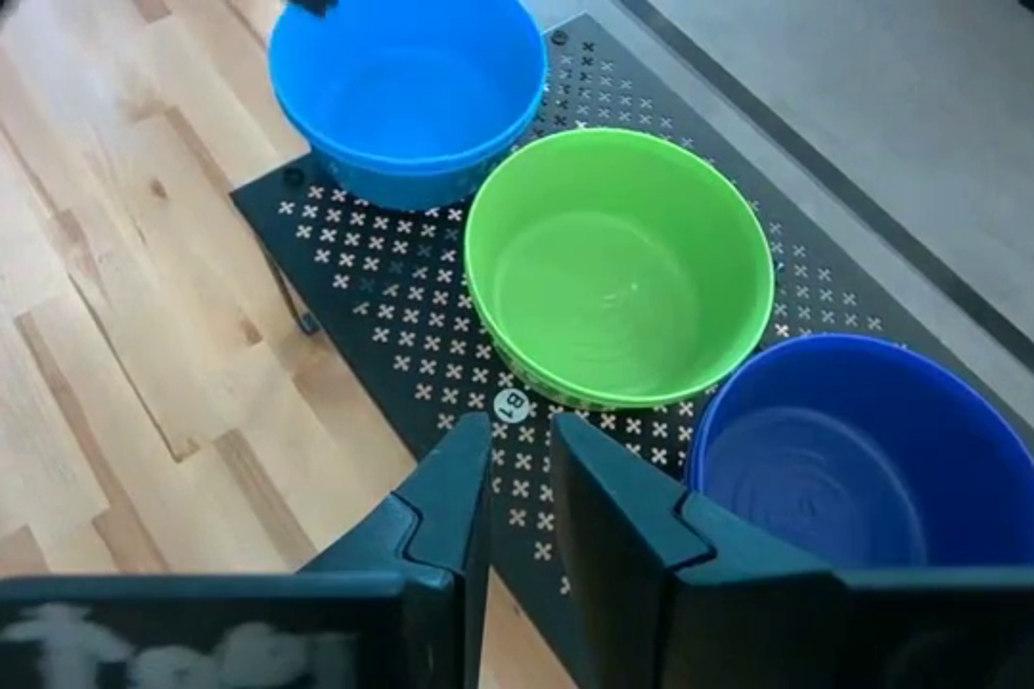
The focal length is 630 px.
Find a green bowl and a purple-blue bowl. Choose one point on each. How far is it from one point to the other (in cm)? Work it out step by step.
Green bowl: at (619, 263), depth ~ 28.7 cm
Purple-blue bowl: at (872, 460), depth ~ 24.7 cm
Difference in the image plane ~ 12.4 cm
Depth difference = 28.7 - 24.7 = 4.0 cm
Distance = sqrt(difference in the image plane**2 + depth difference**2) = sqrt(12.4**2 + 4.0**2) = 13.0 cm
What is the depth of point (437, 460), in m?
0.085
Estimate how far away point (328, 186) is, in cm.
30.0
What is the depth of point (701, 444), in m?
0.210
